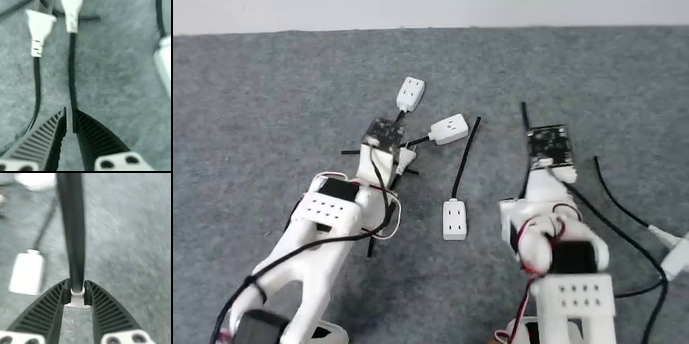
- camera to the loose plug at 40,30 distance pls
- 4.7 inches
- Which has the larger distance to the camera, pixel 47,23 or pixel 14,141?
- Pixel 14,141
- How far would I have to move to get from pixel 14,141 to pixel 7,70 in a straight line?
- 2.4 inches
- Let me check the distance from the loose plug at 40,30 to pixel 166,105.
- 4.7 inches
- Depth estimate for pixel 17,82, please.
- 5.2 inches
